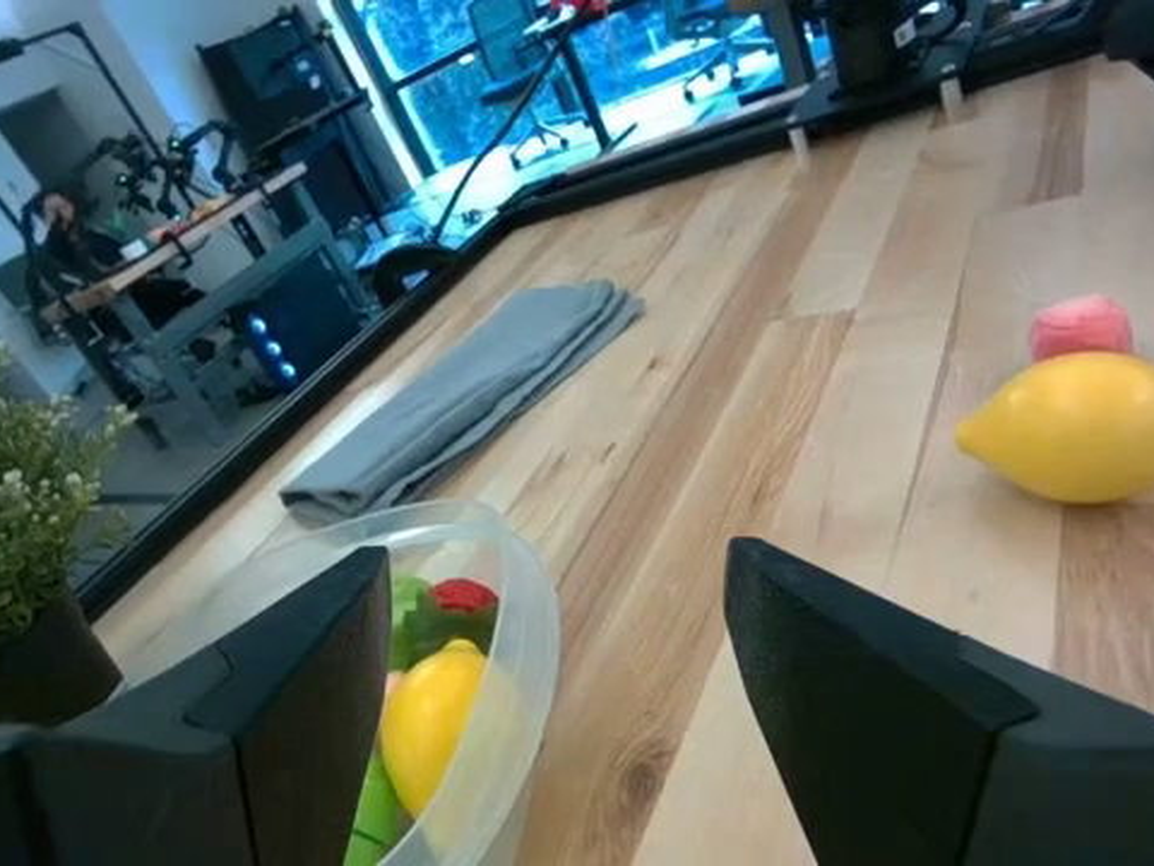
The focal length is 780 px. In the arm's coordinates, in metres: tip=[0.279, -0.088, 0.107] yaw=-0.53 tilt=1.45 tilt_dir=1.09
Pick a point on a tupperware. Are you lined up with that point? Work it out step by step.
Tupperware: pixel (510, 665)
Spot straight below the gripper: below the image
Error right in the image ≈ -0.040 m
Error up in the image ≈ 0.082 m
Image right, in the arm's axes = (cos(yaw), sin(yaw)) = (cos(-0.53), sin(-0.53)) = (0.863, -0.506)
Image up, in the arm's axes = (-sin(yaw), cos(yaw)) = (0.506, 0.863)
Move = error right × image right + error up × image up = -0.040 × (0.863, -0.506) + 0.082 × (0.506, 0.863) = (0.007, 0.091) m
Goal = tip + move = (0.279, -0.088) + (0.007, 0.091) = (0.286, 0.003) m
Length of the move = √(0.007² + 0.091²) = 0.091 m
Lined up (within 0.02 m)? 0.091 ≥ 0.02, so no
